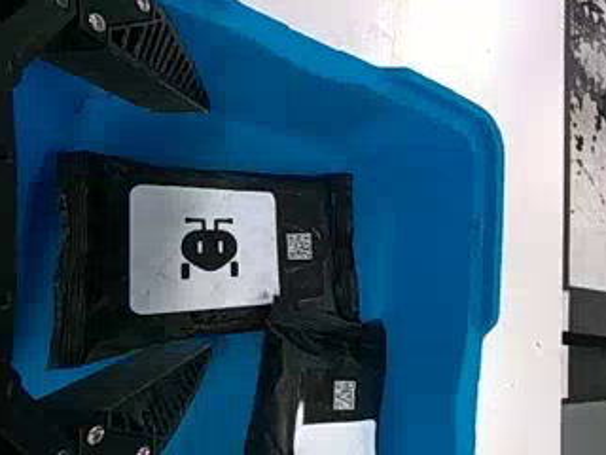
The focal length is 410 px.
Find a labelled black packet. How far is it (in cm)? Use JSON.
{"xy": [190, 241], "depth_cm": 18.9}
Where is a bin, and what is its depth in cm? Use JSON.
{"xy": [317, 112], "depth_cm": 22.0}
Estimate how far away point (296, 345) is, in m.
0.200
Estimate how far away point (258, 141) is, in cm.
23.3
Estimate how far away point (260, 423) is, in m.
0.203
